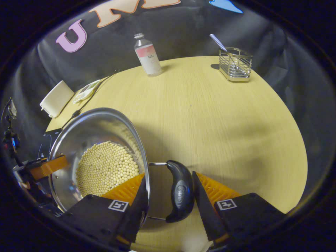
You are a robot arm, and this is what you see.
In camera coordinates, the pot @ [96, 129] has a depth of 0.201 m.
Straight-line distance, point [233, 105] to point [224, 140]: 0.102 m.
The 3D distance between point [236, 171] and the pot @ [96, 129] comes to 0.277 m.
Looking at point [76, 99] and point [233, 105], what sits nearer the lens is point [233, 105].
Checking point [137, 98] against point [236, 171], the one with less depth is point [236, 171].
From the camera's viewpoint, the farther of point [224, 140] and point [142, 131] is point [142, 131].
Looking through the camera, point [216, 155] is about 0.167 m away.
